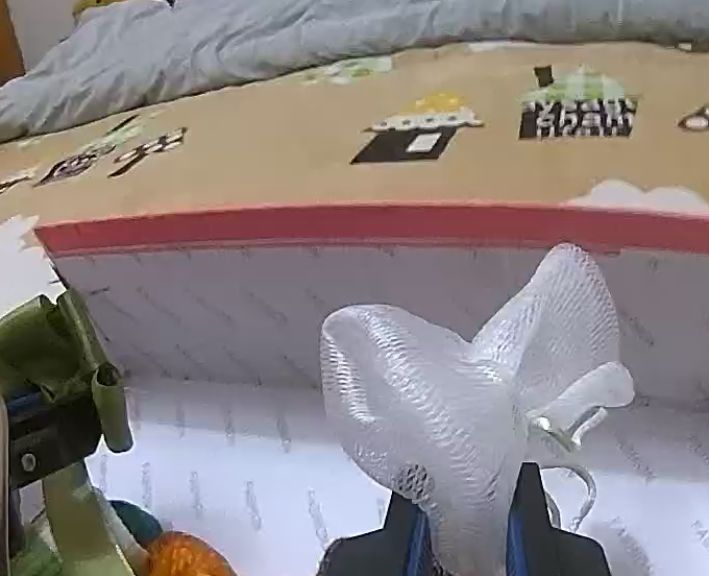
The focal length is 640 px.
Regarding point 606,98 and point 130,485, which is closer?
point 130,485

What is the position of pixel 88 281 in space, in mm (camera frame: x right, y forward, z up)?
(-117, 265, 4)

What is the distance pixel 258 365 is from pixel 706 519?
18.4 centimetres

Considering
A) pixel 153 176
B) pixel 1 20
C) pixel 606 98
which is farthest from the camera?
pixel 1 20

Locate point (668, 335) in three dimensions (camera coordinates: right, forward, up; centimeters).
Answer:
(9.8, 18.4, -1.5)

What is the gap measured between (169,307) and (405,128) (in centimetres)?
35.7

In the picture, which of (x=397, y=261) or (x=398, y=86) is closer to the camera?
(x=397, y=261)

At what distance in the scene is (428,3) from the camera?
802 mm

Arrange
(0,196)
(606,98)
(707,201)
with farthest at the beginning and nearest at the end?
(0,196) → (606,98) → (707,201)

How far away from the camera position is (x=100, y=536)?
172 millimetres

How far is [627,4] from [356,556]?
31.14 inches

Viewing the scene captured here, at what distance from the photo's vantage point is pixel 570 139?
1.569ft

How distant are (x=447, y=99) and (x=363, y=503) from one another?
0.480 meters

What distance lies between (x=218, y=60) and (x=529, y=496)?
2.959 ft

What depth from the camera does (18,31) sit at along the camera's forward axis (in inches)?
96.47

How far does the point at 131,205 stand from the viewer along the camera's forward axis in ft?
1.821

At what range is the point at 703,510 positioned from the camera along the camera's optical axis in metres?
0.173

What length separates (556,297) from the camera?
0.439 feet

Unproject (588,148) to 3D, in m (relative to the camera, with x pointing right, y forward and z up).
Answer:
(0.174, 0.455, 0.107)

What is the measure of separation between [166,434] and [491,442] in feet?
0.633

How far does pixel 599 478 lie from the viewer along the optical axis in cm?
19.5

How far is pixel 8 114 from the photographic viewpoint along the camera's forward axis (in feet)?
3.426
